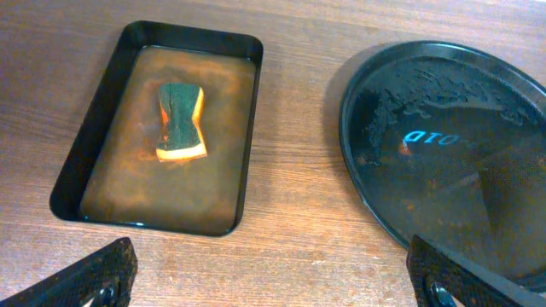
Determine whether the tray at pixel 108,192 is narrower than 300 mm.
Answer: Yes
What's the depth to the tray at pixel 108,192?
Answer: 0.307 m
